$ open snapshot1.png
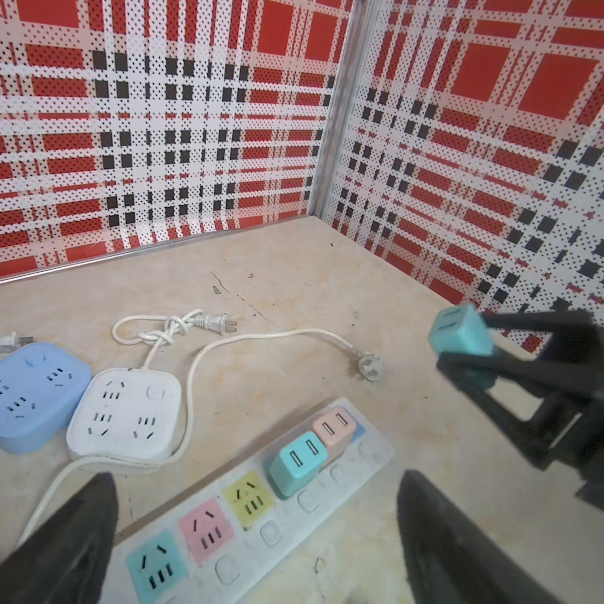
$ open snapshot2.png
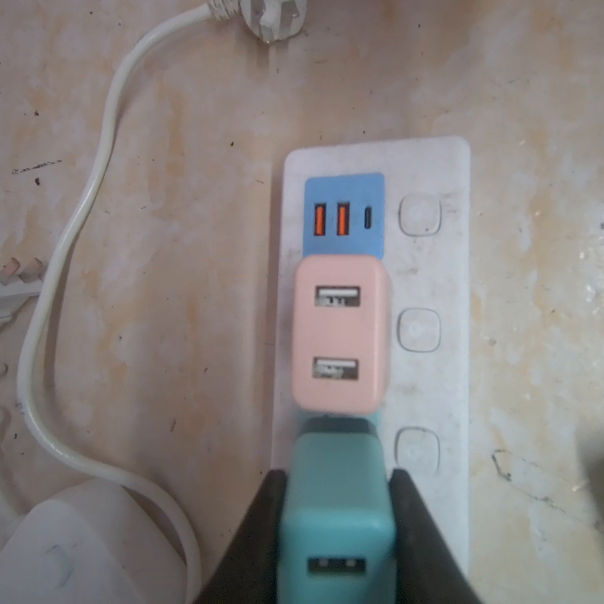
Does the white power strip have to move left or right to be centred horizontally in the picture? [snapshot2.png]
left

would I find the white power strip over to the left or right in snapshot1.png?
left

